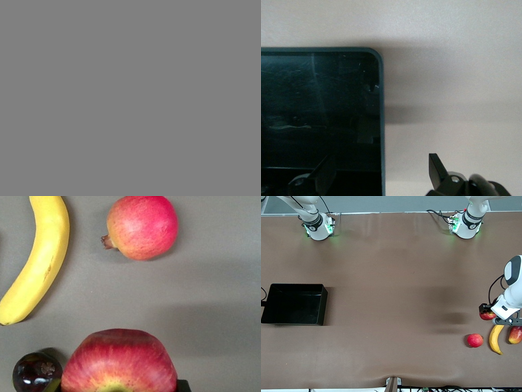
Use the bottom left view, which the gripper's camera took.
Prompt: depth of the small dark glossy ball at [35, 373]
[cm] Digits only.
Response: 31.0

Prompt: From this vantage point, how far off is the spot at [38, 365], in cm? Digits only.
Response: 31.4

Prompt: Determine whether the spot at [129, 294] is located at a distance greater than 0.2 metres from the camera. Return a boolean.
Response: True

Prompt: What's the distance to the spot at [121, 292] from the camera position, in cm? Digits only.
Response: 34.3

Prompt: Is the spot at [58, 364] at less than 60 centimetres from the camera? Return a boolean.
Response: True

